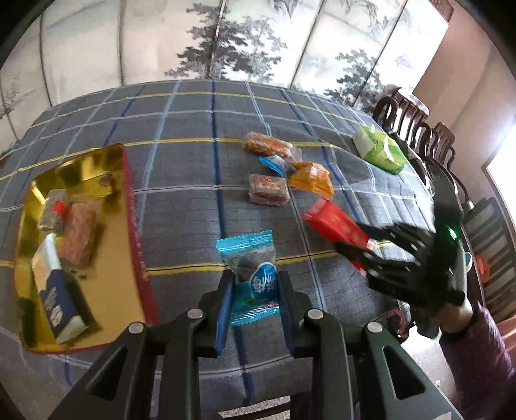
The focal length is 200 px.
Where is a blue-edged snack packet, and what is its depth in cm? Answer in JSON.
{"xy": [250, 254], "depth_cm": 11.2}
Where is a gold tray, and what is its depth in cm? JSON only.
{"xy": [113, 296], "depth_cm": 16.0}
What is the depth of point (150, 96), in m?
0.37
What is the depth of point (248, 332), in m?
0.17
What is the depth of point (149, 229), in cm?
20.7
